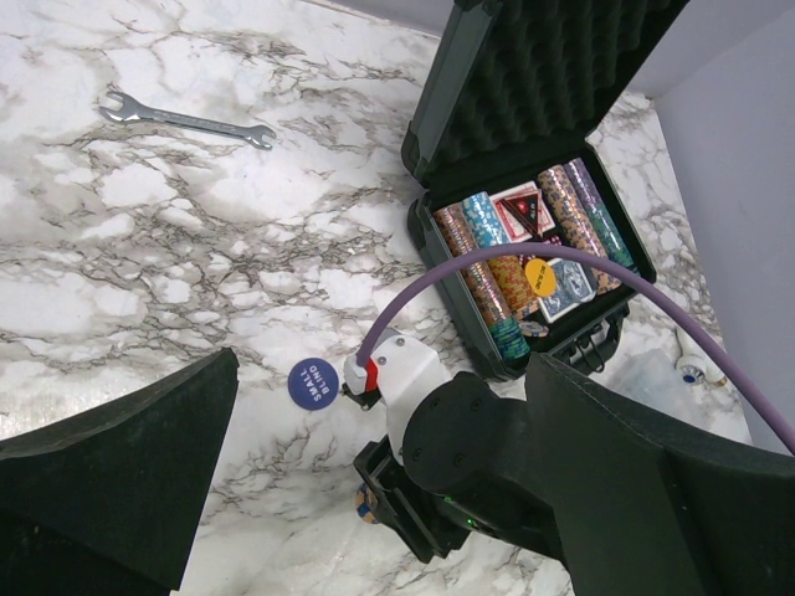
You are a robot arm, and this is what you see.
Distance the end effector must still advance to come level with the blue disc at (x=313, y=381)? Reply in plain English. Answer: To be level with the blue disc at (x=313, y=381), the gripper must still advance 15.0 centimeters.
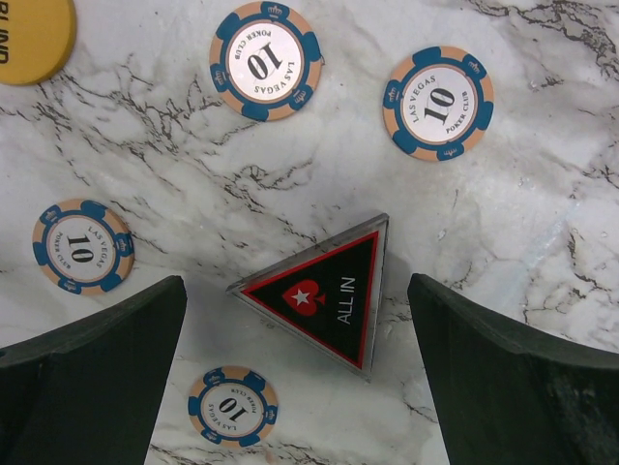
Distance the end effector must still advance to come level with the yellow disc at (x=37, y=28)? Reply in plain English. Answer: To be level with the yellow disc at (x=37, y=28), the gripper must still advance 6.2 centimeters.
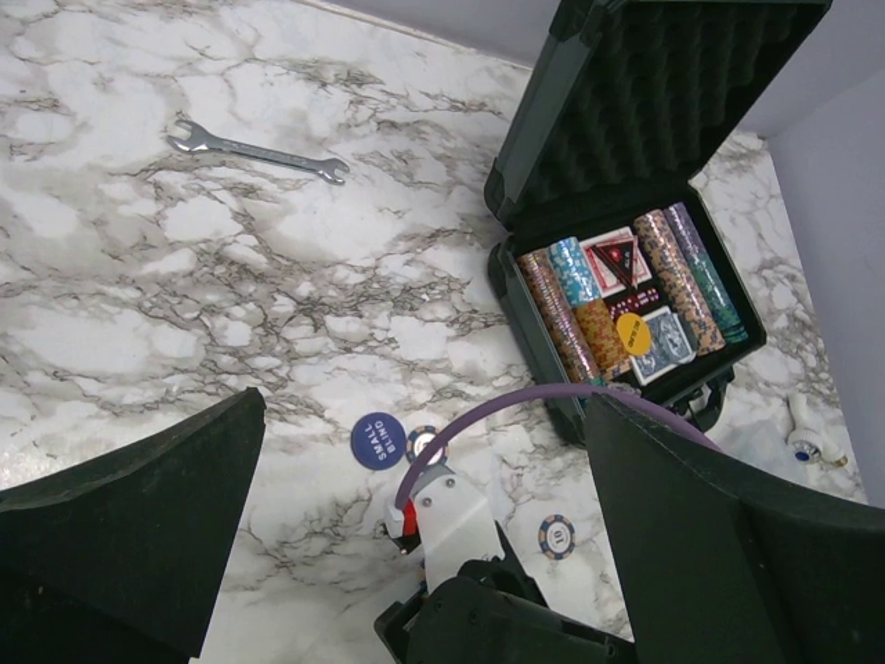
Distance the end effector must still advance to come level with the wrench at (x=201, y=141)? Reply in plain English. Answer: To be level with the wrench at (x=201, y=141), the gripper must still advance 33.8 centimeters.
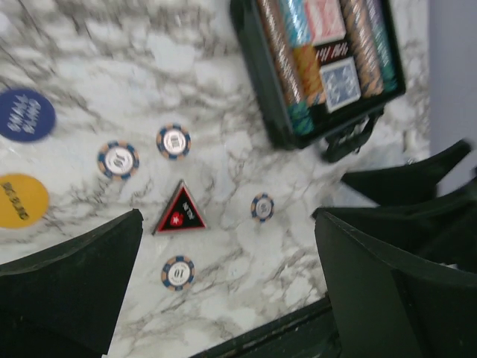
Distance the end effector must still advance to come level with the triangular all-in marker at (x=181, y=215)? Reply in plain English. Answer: To be level with the triangular all-in marker at (x=181, y=215), the gripper must still advance 10.4 centimeters.
